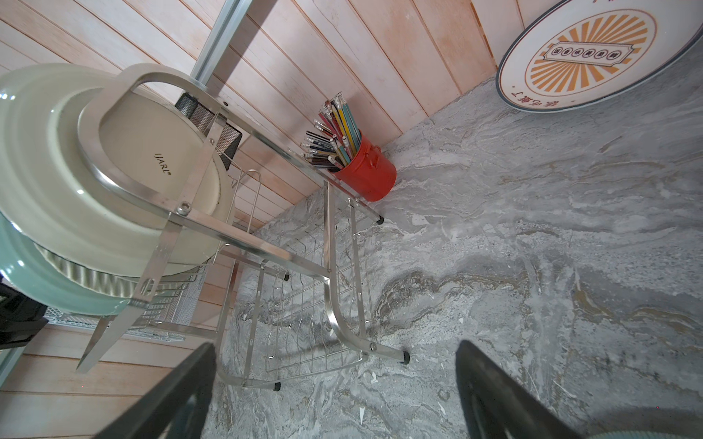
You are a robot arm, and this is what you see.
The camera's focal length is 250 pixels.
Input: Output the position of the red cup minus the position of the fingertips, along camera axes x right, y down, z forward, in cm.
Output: (6.8, -12.4, 37.6)
